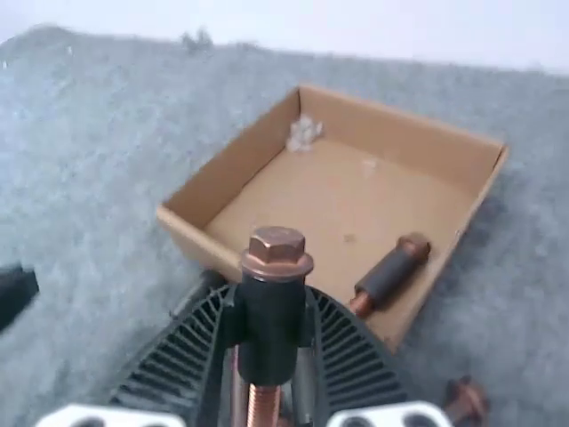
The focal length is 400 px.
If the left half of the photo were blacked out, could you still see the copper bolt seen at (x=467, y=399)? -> Yes
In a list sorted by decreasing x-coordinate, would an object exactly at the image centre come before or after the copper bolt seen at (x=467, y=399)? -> After
